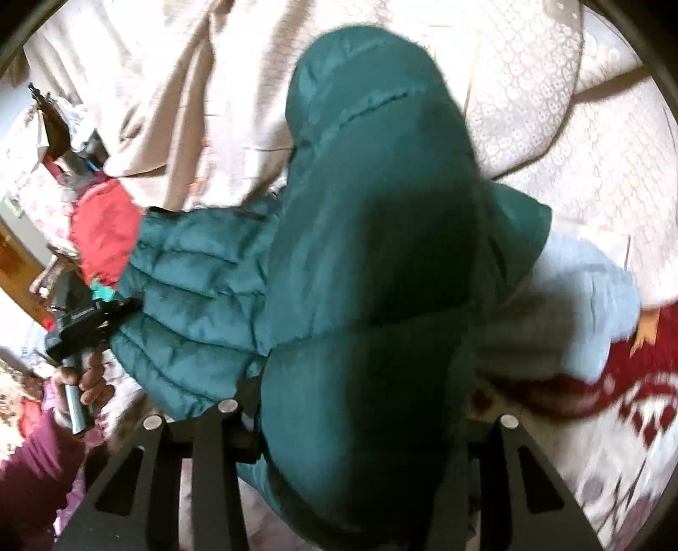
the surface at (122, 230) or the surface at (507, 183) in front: The surface at (507, 183).
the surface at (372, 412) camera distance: 2.2 in.
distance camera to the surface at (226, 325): 8.1 in.
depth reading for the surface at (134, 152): 12.8 in.
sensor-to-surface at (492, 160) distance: 6.4 in.
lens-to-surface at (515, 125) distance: 5.3 in.
